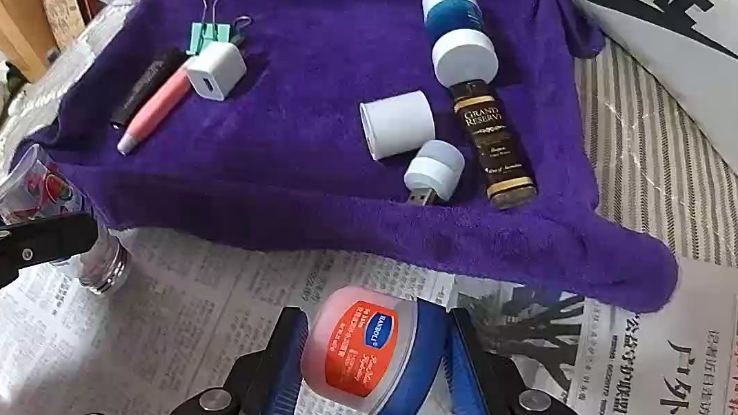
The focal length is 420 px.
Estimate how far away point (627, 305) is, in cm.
16.0
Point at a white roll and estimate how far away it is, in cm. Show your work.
Location: (399, 123)
Edges: (364, 133), (432, 117)
Size in pixels = √((432 - 364)² + (133 - 117)²) = 70 px
Physical size ≈ 3.4 cm
Depth = focal length · physical size / size in pixels = 420 · 3.4 / 70 = 20.4 cm
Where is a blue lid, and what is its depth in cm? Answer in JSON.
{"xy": [433, 322], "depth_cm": 11.0}
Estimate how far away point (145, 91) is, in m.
0.266
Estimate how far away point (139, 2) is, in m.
0.307
